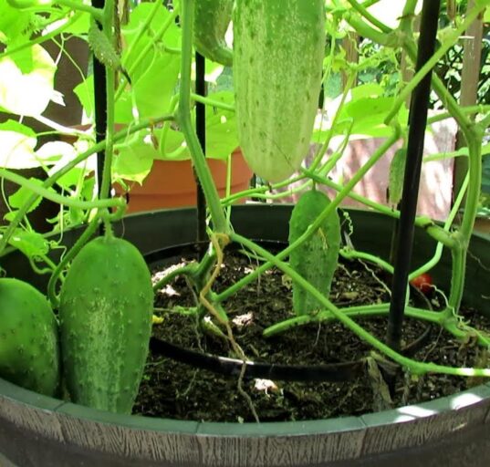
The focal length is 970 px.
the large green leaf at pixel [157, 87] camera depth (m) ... 1.167
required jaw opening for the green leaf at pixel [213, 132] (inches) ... 4.3
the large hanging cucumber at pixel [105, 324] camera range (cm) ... 84.1
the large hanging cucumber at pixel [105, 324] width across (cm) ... 7.8
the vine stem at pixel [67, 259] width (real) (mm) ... 7
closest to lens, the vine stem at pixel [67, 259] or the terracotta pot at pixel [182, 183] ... vine stem
